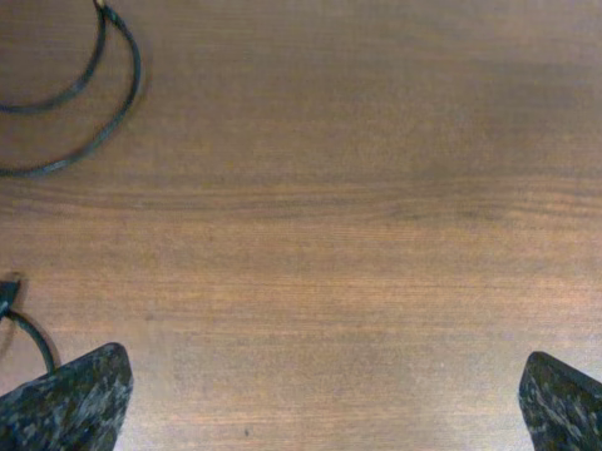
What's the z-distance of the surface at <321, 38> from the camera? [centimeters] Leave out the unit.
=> 41.8
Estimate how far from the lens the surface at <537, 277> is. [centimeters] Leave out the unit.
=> 35.0
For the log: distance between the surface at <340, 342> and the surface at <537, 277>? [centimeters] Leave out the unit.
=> 18.7
